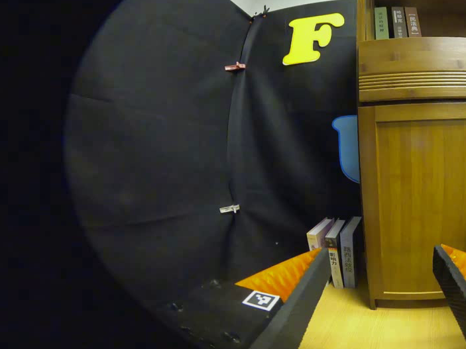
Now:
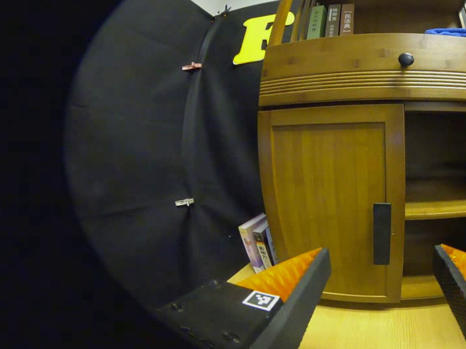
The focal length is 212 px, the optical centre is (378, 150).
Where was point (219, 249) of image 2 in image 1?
[264, 258]
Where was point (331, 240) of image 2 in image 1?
[433, 236]
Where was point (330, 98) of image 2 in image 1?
[439, 95]
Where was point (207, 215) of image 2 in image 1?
[254, 222]
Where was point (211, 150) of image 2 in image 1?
[261, 153]
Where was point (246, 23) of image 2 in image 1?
[292, 24]
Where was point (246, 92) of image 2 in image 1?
[300, 93]
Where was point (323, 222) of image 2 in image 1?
[428, 218]
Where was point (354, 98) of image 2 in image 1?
[463, 96]
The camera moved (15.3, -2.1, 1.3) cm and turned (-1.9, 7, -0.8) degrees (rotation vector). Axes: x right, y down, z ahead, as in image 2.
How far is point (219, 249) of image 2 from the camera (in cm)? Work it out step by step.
Same point in image 1: (264, 258)
Lens distortion: too large to triangulate
Depth by eye ≈ 76.0 cm
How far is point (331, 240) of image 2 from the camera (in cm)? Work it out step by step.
Same point in image 1: (433, 236)
Lens distortion: too large to triangulate
Depth by eye ≈ 38.7 cm
